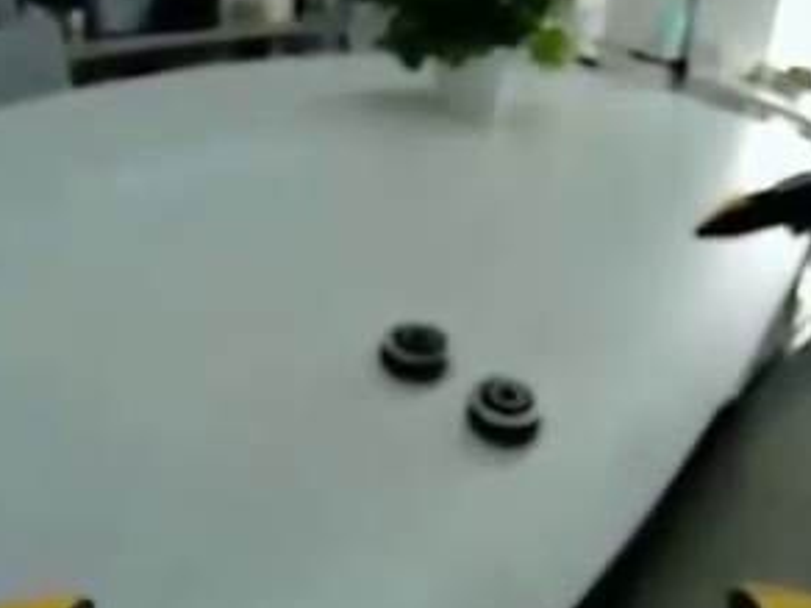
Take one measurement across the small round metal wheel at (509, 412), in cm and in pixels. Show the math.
True size ≈ 3.9 cm
Edge pixels: (467, 412), (537, 412)
Size in the image = 537 - 467 = 70 px
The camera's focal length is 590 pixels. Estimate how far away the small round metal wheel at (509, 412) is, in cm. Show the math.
Distance = focal length * true size / size in the image = 590 * 3.9 / 70 = 32.9 cm
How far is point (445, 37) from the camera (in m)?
0.87
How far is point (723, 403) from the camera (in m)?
0.38
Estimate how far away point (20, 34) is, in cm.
98.6
